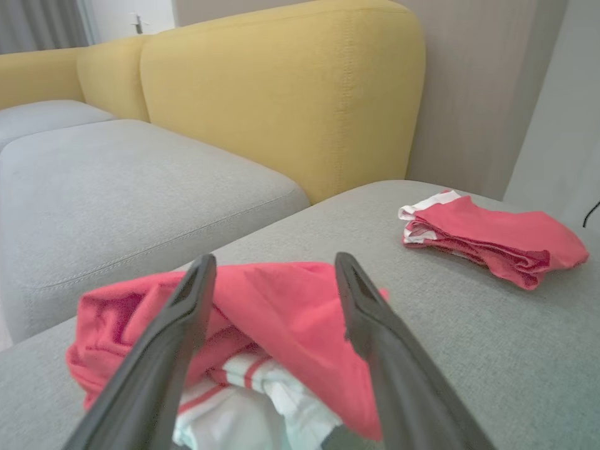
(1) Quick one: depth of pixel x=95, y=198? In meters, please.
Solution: The camera is 0.533m from pixel x=95, y=198.
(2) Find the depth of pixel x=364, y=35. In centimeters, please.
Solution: Around 58.8cm.
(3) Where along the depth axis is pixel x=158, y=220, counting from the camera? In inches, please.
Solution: 19.5in or so.
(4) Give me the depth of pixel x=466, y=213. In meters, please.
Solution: Looks like 0.382m.
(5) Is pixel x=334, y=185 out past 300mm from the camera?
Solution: yes
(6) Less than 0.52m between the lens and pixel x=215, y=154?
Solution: no
